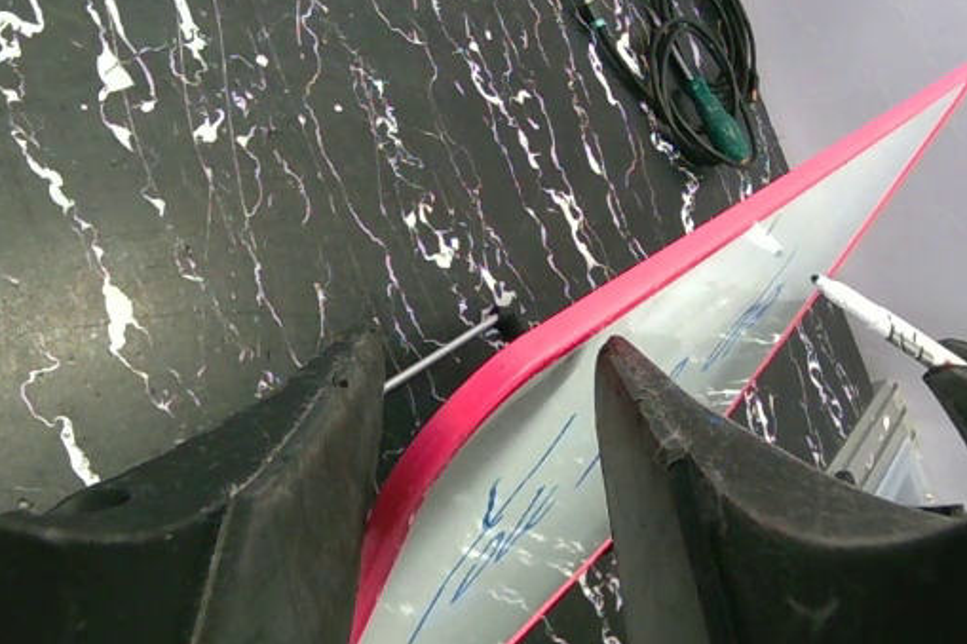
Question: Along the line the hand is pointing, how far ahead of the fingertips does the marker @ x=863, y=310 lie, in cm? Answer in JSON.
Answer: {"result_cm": 10.6}

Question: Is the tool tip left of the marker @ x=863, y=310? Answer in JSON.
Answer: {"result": true}

